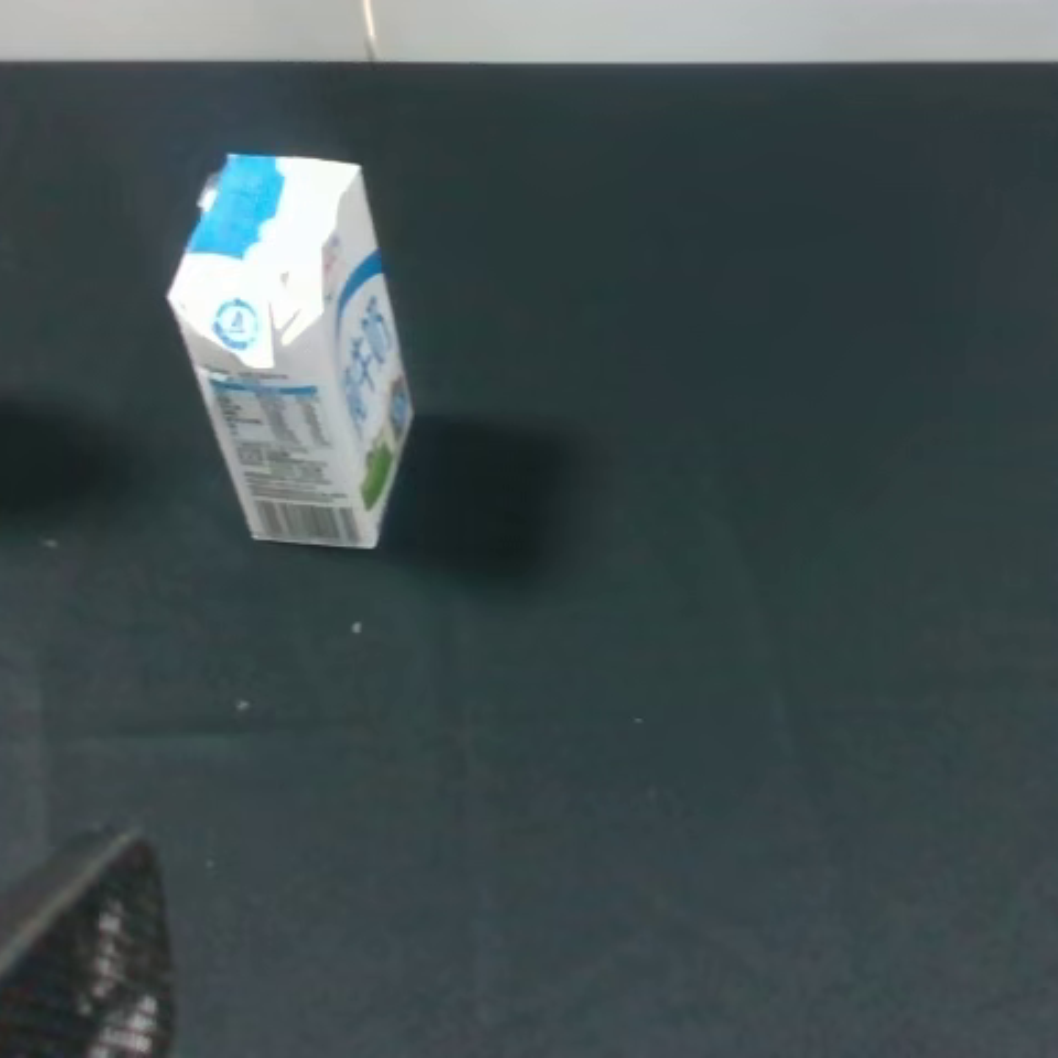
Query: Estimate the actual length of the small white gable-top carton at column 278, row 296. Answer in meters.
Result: 0.125 m
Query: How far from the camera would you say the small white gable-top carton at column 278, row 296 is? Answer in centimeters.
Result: 37.6 cm
